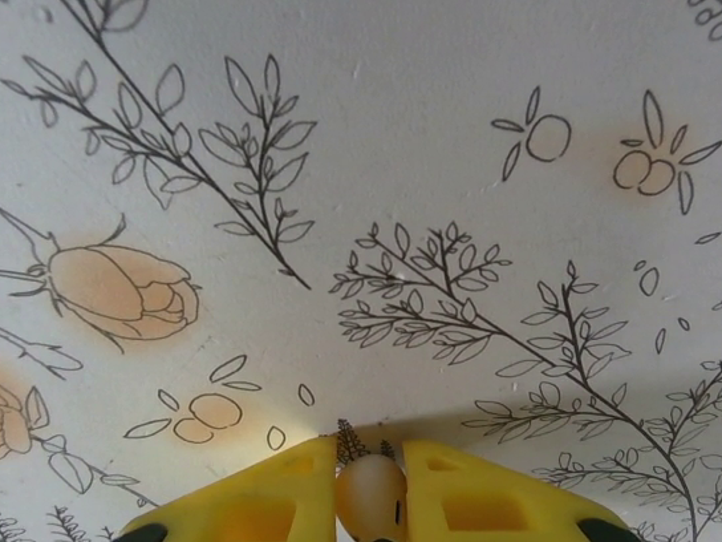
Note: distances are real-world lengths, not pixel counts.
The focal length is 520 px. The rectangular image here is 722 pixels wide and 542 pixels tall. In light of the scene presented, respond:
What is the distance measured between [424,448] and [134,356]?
1.84 inches

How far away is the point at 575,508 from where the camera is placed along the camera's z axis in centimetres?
6.5

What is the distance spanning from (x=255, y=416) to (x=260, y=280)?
0.092ft

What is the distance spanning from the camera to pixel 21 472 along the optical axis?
89mm

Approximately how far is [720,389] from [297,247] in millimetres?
83

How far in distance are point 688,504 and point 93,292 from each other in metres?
0.132

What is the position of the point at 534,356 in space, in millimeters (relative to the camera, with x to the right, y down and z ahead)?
(28, 14, 84)

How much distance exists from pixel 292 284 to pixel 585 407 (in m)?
0.059

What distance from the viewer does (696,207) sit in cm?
7.0

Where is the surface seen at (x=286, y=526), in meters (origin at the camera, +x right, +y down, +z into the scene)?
(-0.011, 0.036, 0.073)

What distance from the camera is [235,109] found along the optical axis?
5.6 cm

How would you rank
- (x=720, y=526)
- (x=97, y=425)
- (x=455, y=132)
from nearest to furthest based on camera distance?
(x=455, y=132) → (x=97, y=425) → (x=720, y=526)

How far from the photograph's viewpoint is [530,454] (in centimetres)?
10.1

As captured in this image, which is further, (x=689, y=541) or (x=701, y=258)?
(x=689, y=541)

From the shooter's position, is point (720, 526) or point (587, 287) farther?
point (720, 526)

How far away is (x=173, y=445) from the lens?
3.50 inches

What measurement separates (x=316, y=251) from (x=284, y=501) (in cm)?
3.5

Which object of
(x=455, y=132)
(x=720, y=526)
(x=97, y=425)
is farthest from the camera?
(x=720, y=526)

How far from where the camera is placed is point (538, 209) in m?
0.067

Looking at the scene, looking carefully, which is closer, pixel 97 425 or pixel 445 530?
pixel 445 530

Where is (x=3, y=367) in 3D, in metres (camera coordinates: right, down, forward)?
(-0.052, 0.014, 0.075)

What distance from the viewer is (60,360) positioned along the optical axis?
7.5cm

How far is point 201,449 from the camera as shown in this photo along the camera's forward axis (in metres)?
0.090
